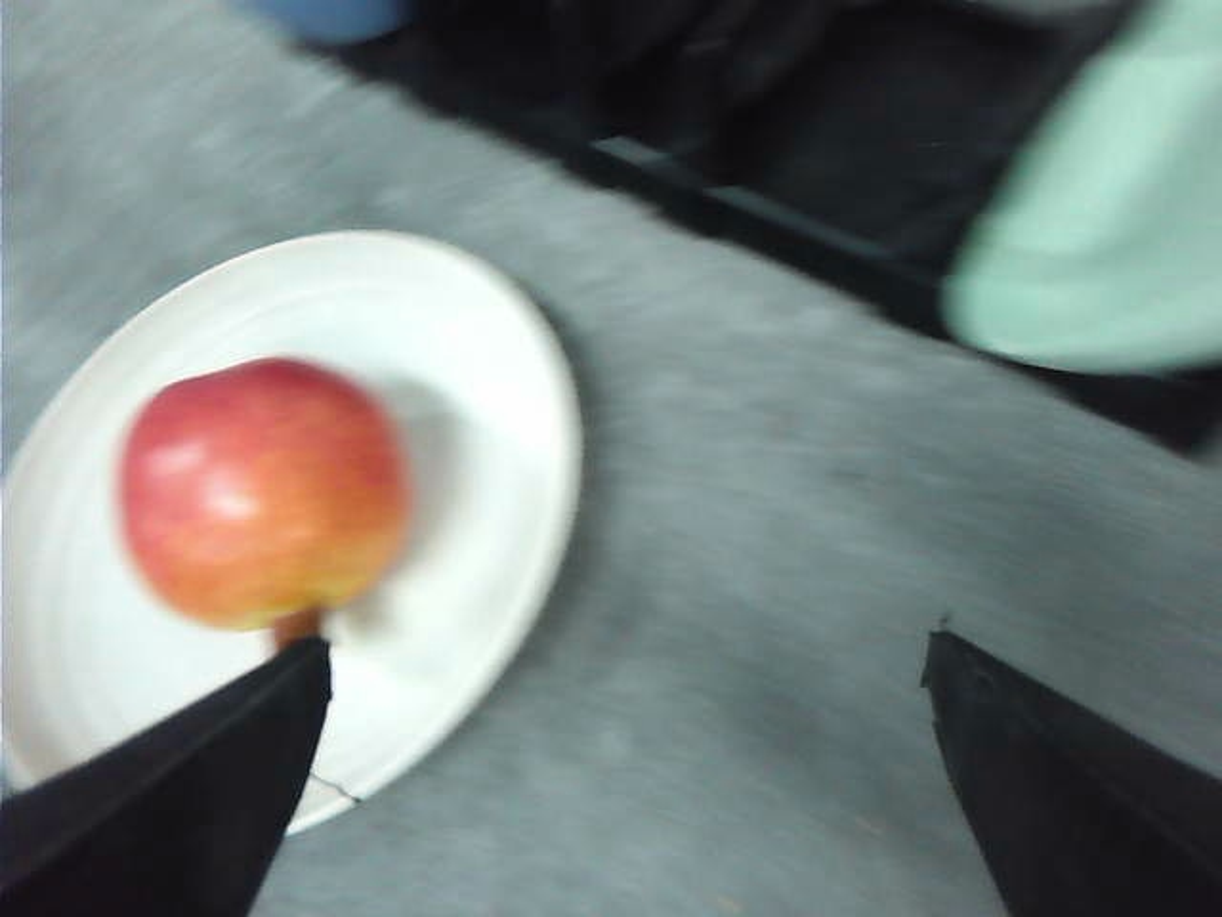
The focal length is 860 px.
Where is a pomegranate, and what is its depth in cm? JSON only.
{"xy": [264, 488], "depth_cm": 21.9}
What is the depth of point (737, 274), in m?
0.293
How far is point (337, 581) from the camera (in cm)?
23.9
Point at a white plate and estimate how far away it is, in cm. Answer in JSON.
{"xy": [480, 383], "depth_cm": 29.0}
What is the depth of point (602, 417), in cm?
28.4
